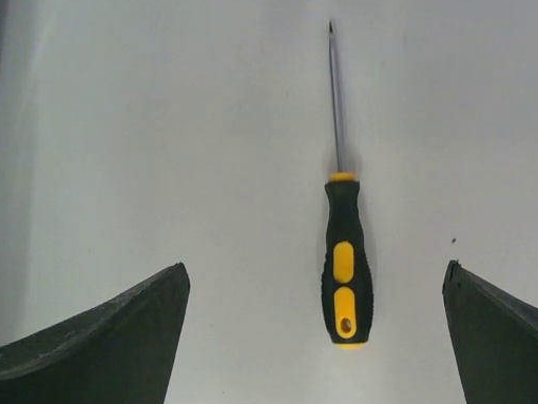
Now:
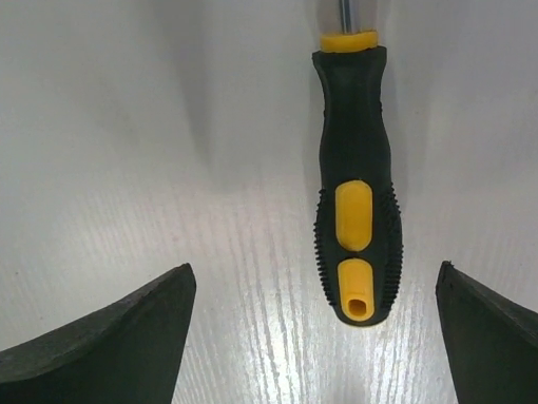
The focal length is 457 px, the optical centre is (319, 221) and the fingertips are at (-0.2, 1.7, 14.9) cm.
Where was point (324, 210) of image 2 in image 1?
[327, 263]
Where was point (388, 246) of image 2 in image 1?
[364, 285]
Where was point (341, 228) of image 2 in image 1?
[336, 269]
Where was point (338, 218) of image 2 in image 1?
[334, 263]
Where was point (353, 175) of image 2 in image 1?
[343, 238]
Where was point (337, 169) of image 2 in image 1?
[334, 237]
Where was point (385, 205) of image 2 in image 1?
[361, 259]
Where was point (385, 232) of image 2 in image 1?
[362, 275]
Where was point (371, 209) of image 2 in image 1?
[353, 258]
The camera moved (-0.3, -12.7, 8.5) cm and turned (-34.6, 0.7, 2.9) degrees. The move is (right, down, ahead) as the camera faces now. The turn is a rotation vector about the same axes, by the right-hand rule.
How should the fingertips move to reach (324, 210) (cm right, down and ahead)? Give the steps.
Match in image 1: (327, 263)
Lens distortion: small
Corrected for the turn = (327, 263) rotated by (34.6, -0.7, -2.9) degrees = (317, -36)
Parallax in y = -36 − 210 = -246 px
Pixels from centre = -36 − 221 = -257 px
Depth = (focal length × move down − pixels from centre × move ahead) ÷ parallax = (457 × (-12.7) − (-257) × 8.5) ÷ (-246) = (-5803.9 − (-2184.5)) ÷ (-246) = -3619.4 ÷ (-246) = 14.7 cm
Right of the camera = (x − centre x) × depth ÷ focal length = (324 − 319) × 14.7 ÷ 457 = 0.2 cm
Down from the camera = (y − centre y) × depth ÷ focal length = (210 − 221) × 14.7 ÷ 457 = -0.4 cm
Offset = (right, down, depth) − fingertips = (0.2, -0.4, 14.7) − (-0.2, 1.7, 14.9) = (0.4, -2.1, -0.2) cm
Between the fingers? maybe
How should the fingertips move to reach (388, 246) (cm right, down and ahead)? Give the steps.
Match in image 1: (364, 285)
Lens distortion: small
Corrected for the turn = (364, 285) rotated by (34.6, -0.7, -2.9) degrees = (359, -11)
Parallax in y = -11 − 246 = -257 px
Pixels from centre = -11 − 221 = -232 px
Depth = (focal length × move down − pixels from centre × move ahead) ÷ parallax = (457 × (-12.7) − (-232) × 8.5) ÷ (-257) = (-5803.9 − (-1972)) ÷ (-257) = -3831.9 ÷ (-257) = 14.9 cm
Right of the camera = (x − centre x) × depth ÷ focal length = (388 − 319) × 14.9 ÷ 457 = 2.2 cm
Down from the camera = (y − centre y) × depth ÷ focal length = (246 − 221) × 14.9 ÷ 457 = 0.8 cm
Offset = (right, down, depth) − fingertips = (2.2, 0.8, 14.9) − (-0.2, 1.7, 14.9) = (2.4, -0.9, 0.0) cm
Between the fingers? maybe
